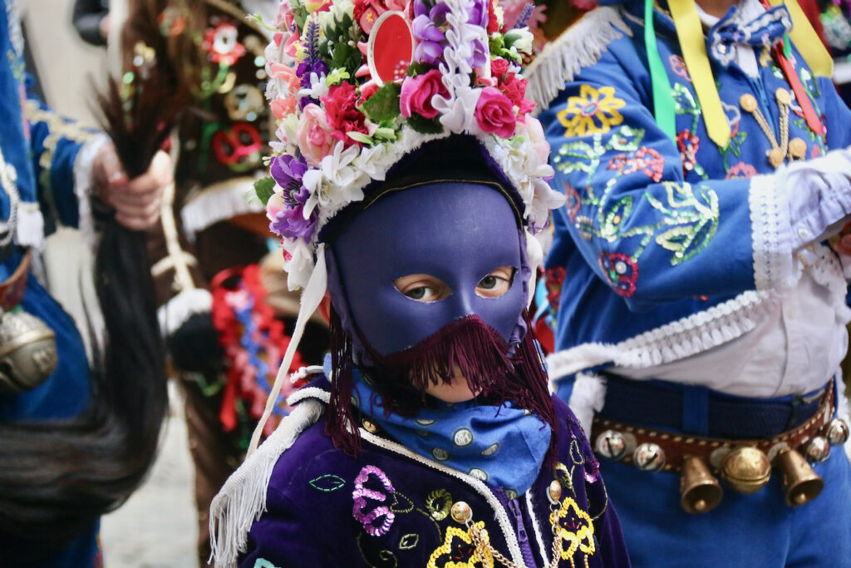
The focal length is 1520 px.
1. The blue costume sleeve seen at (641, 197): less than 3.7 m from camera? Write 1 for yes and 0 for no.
1
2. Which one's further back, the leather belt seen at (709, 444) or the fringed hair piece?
leather belt
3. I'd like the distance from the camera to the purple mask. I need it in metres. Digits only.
1.32
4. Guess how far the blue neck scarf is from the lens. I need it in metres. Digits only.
1.36
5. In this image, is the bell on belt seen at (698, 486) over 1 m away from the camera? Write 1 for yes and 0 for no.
1
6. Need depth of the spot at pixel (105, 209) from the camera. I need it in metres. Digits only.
1.87
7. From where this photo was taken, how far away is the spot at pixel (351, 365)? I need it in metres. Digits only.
1.39
